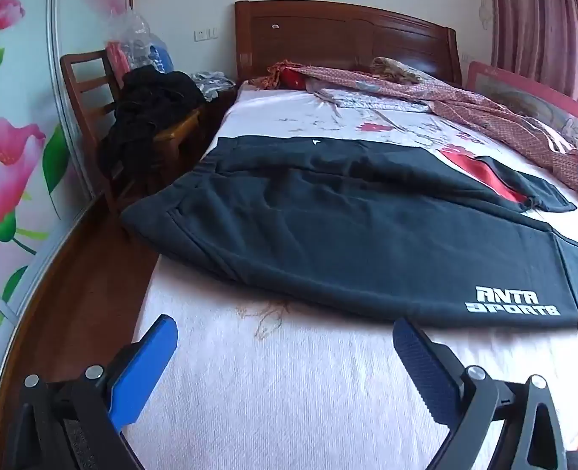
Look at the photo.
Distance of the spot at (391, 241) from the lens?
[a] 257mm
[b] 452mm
a
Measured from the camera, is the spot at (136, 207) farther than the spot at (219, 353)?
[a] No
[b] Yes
b
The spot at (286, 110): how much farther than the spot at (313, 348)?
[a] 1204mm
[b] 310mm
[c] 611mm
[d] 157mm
c
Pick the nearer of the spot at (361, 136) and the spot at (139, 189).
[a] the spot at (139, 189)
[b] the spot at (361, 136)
b
